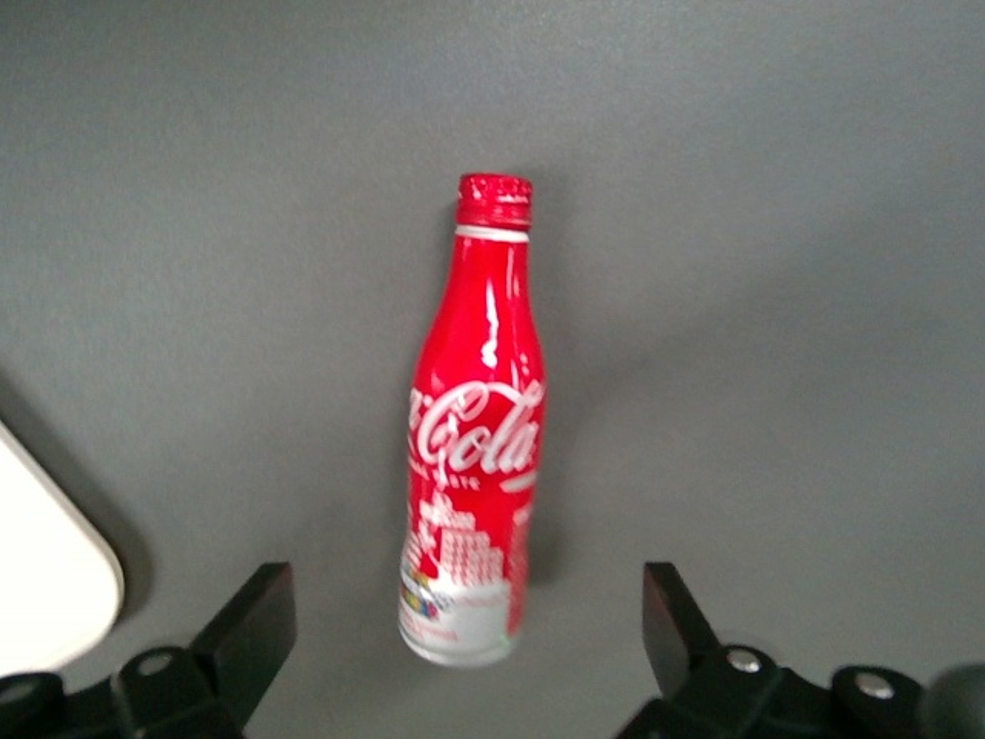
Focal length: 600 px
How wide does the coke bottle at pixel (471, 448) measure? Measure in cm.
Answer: A grasp on the coke bottle at pixel (471, 448) requires a jaw opening of about 5.1 cm.
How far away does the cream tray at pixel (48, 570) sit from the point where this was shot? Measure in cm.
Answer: Along the camera's viewing axis, the cream tray at pixel (48, 570) is 25.1 cm out.
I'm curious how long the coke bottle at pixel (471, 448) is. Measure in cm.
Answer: The longest visible dimension of the coke bottle at pixel (471, 448) is 18.4 cm.
